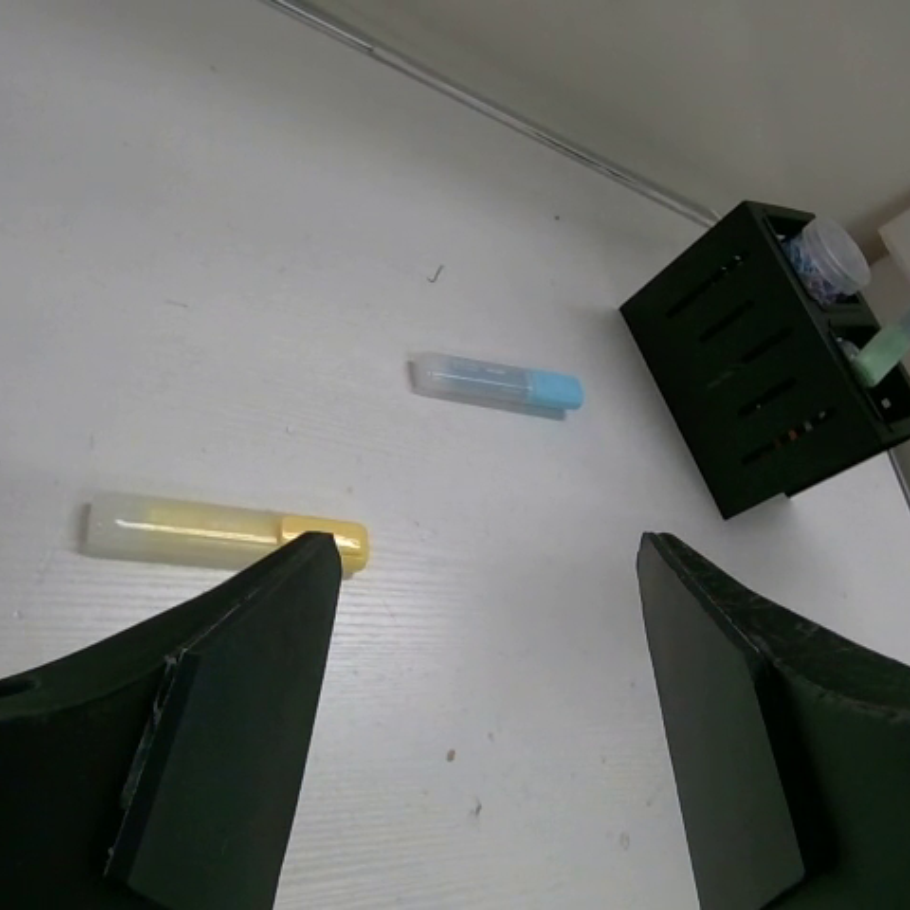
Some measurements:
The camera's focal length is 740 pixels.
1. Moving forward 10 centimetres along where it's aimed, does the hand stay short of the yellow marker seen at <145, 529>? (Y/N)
N
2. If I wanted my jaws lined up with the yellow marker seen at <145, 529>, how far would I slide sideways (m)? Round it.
Something like 0.14 metres to the left.
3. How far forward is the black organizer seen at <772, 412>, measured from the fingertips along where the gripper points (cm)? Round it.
Around 26 centimetres forward.
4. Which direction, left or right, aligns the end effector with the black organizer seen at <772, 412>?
Right, that's it.
